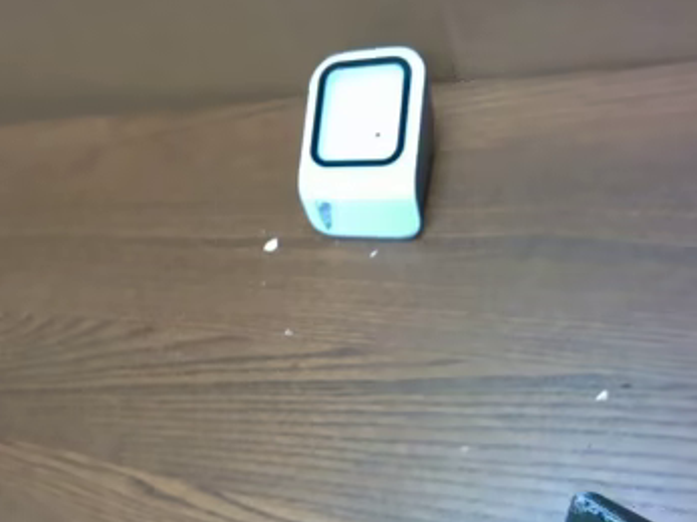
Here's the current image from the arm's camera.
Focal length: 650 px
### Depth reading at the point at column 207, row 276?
556 millimetres

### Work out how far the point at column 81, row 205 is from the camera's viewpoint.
652 millimetres

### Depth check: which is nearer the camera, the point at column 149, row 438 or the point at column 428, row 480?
the point at column 428, row 480

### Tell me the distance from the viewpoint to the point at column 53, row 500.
480 millimetres

